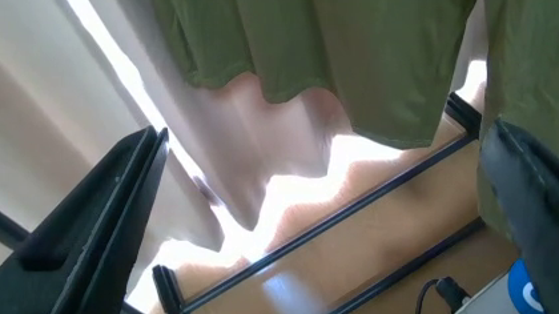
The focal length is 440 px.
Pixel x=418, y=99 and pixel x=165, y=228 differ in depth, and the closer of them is pixel x=418, y=99.
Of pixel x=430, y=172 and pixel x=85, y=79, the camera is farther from pixel x=430, y=172.
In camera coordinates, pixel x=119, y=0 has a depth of 44.6 cm.
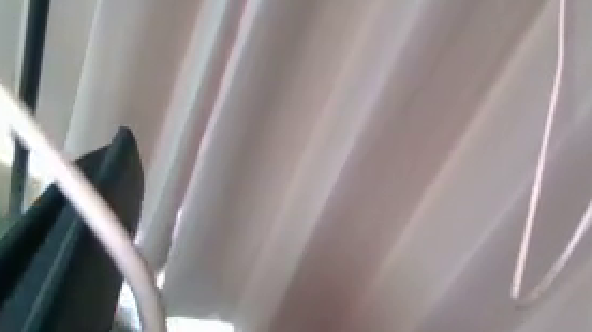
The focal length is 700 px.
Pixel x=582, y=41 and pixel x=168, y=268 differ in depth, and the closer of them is pixel x=582, y=41.
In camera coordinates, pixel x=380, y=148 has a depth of 76.8 cm.
